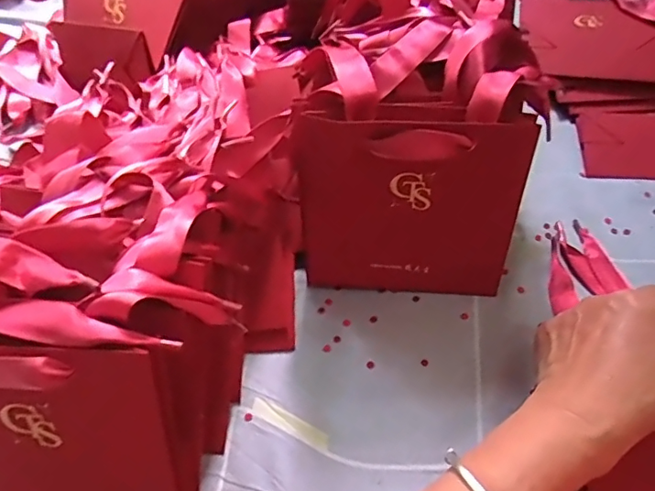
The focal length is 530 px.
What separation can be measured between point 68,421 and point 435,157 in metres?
0.241

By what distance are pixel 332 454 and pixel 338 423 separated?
0.065ft

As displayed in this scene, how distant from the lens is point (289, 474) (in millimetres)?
325

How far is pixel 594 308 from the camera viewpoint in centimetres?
29.1

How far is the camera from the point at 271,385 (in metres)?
0.361

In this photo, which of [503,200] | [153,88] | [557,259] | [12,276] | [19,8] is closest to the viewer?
[12,276]

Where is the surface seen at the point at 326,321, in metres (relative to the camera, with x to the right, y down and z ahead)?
(0.000, 0.055, 0.384)

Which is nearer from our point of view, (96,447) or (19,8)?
(96,447)

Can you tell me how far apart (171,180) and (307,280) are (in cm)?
12.3

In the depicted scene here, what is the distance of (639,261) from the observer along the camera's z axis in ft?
1.262

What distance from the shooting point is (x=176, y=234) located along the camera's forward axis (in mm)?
287

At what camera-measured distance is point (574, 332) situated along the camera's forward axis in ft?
0.967

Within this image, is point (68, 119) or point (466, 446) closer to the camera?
point (466, 446)

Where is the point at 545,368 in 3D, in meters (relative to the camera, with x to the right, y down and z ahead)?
(0.125, 0.071, 0.294)

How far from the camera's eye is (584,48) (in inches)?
21.96

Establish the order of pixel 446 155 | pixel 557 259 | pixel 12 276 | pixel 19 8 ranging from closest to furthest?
pixel 12 276 < pixel 446 155 < pixel 557 259 < pixel 19 8

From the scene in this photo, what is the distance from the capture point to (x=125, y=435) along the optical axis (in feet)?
0.902

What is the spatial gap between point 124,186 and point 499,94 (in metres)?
0.231

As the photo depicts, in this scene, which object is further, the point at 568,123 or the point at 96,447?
the point at 568,123

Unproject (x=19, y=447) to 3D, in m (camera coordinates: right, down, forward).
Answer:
(-0.160, 0.106, 0.290)

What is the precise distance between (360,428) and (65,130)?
0.269 metres

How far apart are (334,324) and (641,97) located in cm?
35.4

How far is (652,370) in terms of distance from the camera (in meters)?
0.257
